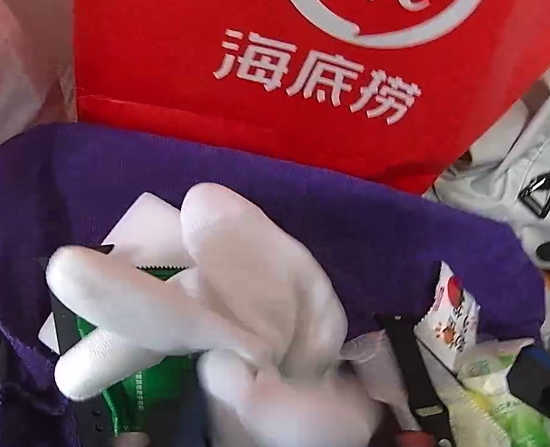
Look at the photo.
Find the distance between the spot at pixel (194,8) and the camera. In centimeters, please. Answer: Somewhere near 12.9 centimeters.
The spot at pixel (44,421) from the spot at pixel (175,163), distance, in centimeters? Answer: roughly 13.2 centimeters
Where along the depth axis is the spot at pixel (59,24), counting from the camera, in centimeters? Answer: Around 14.9 centimeters.
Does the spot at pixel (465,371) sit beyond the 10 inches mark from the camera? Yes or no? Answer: No
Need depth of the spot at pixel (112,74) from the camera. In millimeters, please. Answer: Roughly 153 millimeters.
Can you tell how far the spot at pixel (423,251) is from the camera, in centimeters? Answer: It's 23.9 centimeters away.
